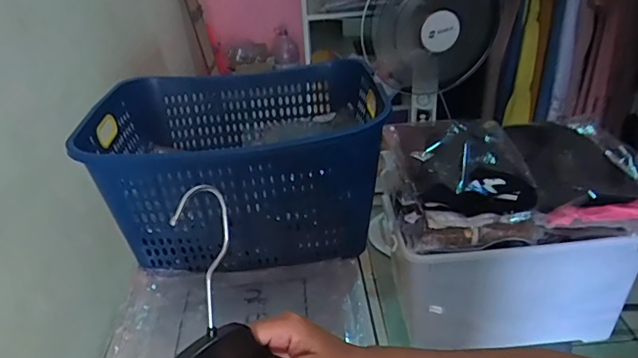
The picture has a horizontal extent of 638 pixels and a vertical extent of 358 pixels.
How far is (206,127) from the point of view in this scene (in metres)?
1.16

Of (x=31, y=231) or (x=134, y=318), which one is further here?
(x=31, y=231)

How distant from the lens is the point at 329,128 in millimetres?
1140

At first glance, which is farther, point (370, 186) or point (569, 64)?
point (569, 64)

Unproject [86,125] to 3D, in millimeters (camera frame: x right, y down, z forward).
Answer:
(-412, -96, 867)

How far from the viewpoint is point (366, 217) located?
908mm

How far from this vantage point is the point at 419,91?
1694 millimetres

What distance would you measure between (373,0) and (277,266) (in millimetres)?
1083

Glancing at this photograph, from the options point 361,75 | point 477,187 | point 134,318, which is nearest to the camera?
point 134,318

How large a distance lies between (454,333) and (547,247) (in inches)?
11.45

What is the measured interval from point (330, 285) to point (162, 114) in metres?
0.56

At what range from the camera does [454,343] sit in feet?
3.59

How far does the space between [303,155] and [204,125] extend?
0.45 metres

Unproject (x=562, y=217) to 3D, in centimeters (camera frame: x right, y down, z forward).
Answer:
(45.5, 7.1, 91.2)

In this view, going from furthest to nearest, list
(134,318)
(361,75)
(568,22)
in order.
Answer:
(568,22)
(361,75)
(134,318)

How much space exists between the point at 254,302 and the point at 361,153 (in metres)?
0.34

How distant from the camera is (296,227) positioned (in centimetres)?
90.6

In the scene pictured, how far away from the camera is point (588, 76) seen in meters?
2.09

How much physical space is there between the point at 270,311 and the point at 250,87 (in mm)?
534

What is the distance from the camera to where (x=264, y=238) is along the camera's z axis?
3.004 feet

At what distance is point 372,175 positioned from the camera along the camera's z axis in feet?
2.75

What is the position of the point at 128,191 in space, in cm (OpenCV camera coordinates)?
(-32.1, 2.1, 82.5)

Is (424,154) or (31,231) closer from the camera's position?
(424,154)
